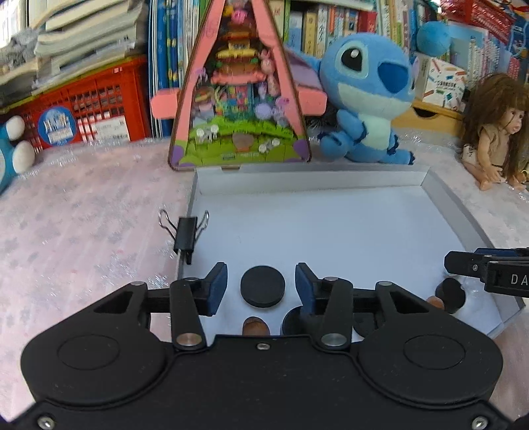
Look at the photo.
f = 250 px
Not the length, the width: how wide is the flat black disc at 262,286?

Edge to edge, the flat black disc at 262,286 spans 3.3 cm.

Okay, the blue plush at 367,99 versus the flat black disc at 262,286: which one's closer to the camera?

The blue plush at 367,99 and the flat black disc at 262,286 differ in depth, and the closer of them is the flat black disc.

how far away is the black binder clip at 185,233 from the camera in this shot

In this image, the depth of the black binder clip at 185,233 is roughly 17.8 cm.

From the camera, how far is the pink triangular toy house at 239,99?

The pink triangular toy house at 239,99 has a depth from the camera of 27.2 cm.

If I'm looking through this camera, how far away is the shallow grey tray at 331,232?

The camera is separated from the shallow grey tray at 331,232 by 23.2 cm.

